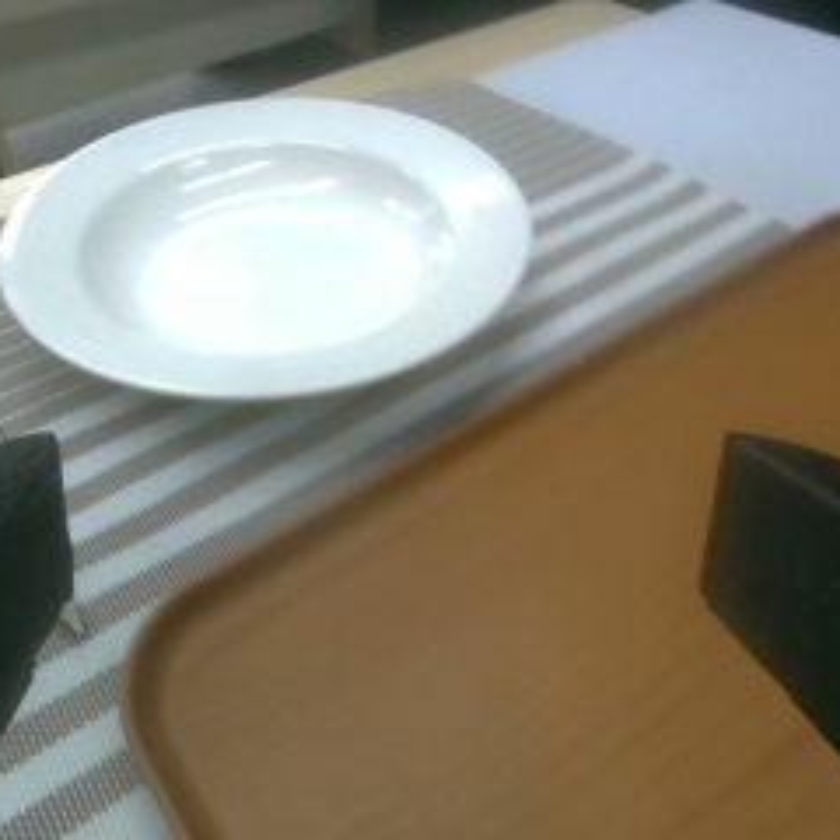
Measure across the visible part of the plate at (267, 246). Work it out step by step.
Physical span ≈ 20.4 cm
Edge pixels: (1, 248), (526, 248)
Span in the image = 526 - 1 = 525 px
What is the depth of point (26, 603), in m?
0.080
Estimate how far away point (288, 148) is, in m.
0.364
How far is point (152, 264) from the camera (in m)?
0.330
